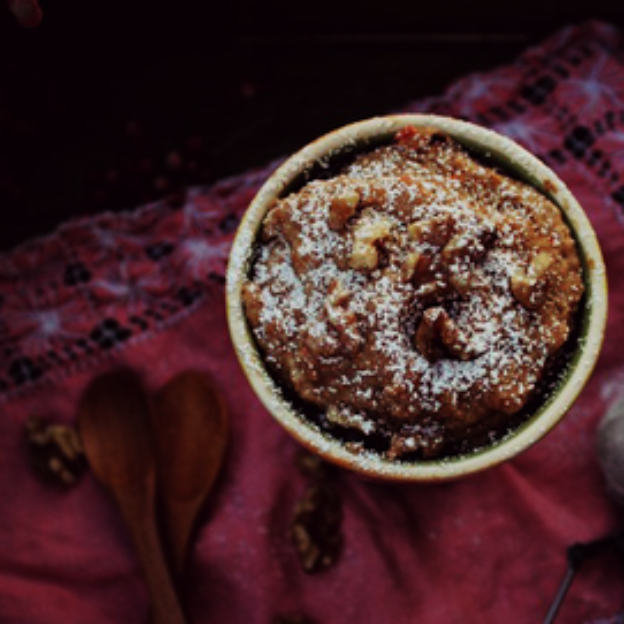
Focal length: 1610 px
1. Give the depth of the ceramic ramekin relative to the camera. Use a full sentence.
As far as I can tell, the ceramic ramekin is 16.9 inches from the camera.
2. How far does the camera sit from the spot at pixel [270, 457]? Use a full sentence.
From where the picture was taken, the spot at pixel [270, 457] is about 20.0 inches away.
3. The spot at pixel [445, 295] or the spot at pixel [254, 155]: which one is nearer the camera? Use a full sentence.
Comparing the spot at pixel [445, 295] and the spot at pixel [254, 155], the smaller distance from the camera belongs to the spot at pixel [445, 295].
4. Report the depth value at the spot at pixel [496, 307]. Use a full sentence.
From the lens, the spot at pixel [496, 307] is about 16.0 inches away.
